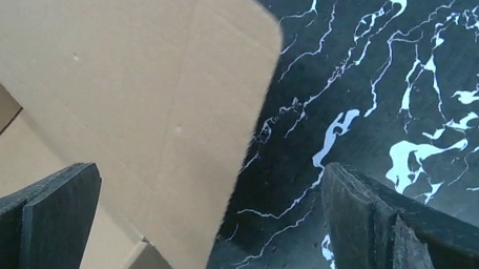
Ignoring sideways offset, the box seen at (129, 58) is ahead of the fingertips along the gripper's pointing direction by 88 mm.
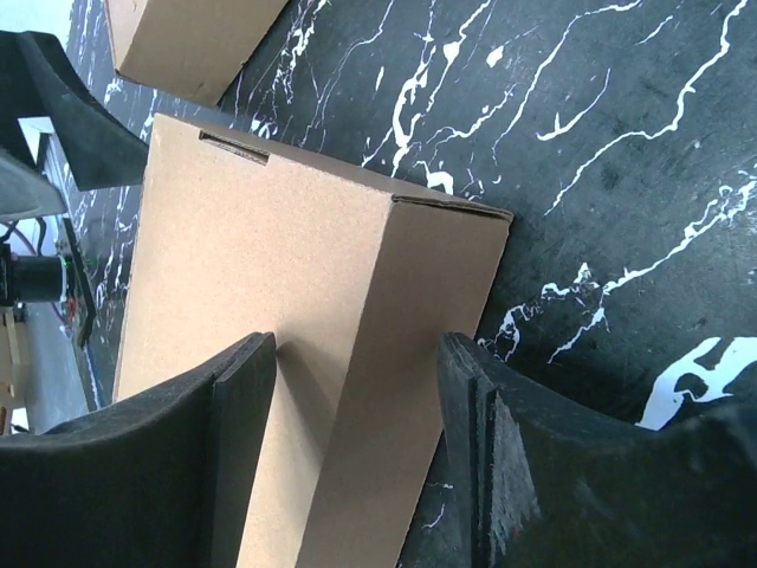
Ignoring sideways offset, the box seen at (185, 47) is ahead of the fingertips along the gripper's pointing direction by 201 mm.
